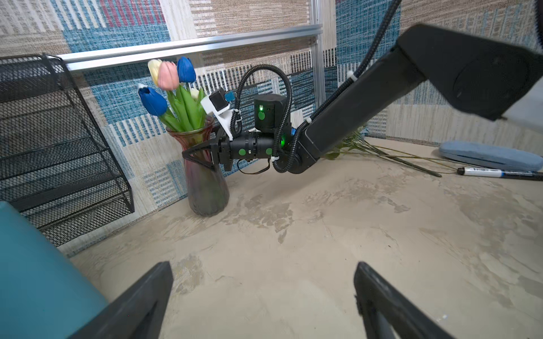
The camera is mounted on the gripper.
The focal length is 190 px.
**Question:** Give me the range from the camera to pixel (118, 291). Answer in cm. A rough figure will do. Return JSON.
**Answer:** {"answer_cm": 35}

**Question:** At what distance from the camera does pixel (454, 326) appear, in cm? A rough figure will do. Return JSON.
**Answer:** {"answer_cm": 22}

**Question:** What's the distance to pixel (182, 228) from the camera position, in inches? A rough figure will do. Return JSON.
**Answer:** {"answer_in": 18}

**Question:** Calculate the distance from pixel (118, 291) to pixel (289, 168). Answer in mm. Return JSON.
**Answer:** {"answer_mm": 381}

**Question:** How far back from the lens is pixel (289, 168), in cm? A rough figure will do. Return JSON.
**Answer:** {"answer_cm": 37}

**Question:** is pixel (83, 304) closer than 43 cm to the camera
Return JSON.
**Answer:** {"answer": true}

